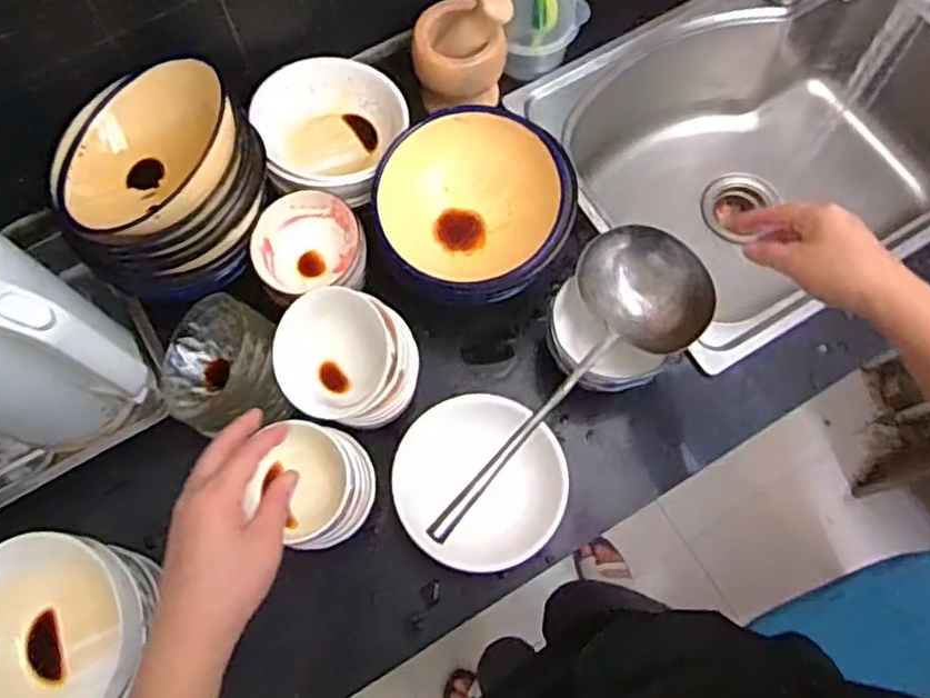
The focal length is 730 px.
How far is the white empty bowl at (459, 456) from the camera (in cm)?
71.0
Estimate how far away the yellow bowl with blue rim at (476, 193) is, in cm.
74.9
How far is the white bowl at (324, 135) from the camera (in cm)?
80.2
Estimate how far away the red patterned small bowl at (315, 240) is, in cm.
75.4
